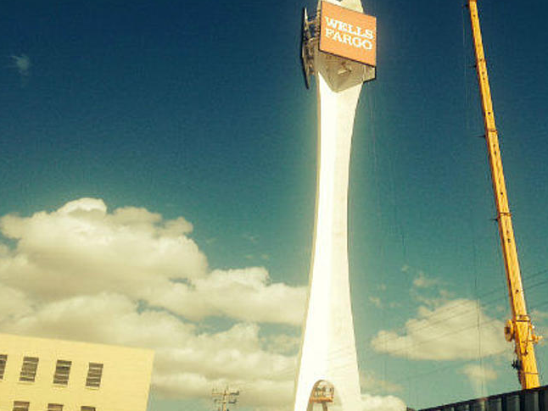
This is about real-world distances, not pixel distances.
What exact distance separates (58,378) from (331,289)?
2207cm

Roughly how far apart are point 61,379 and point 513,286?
33.6 metres

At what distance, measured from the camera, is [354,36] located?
49476 millimetres

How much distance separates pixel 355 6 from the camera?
2010 inches

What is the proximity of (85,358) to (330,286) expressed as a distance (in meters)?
20.6

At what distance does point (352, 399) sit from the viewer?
1605 inches

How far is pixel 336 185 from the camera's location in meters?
44.9

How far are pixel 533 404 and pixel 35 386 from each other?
34722mm

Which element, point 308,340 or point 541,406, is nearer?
point 541,406

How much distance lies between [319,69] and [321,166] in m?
8.42

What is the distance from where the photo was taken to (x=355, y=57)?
48404 millimetres

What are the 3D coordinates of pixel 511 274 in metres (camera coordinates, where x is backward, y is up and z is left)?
(-44.29, -4.92, -16.77)

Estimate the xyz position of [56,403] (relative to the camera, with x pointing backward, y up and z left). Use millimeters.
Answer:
(-48614, -14304, 15621)

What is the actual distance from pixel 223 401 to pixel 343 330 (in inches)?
1430

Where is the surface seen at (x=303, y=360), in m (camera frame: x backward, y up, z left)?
(-40.14, -9.58, -1.87)

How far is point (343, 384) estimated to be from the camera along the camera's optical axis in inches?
1599

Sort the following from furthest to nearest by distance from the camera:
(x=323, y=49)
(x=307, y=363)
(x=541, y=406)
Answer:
(x=323, y=49), (x=307, y=363), (x=541, y=406)

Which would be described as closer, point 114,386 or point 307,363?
point 307,363

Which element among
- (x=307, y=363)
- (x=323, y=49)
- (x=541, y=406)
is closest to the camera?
(x=541, y=406)

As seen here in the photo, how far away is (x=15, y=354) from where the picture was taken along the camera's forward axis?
49203mm

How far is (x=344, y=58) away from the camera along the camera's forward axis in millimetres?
48105

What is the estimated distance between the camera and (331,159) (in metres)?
45.2

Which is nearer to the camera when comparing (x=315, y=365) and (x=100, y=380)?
(x=315, y=365)
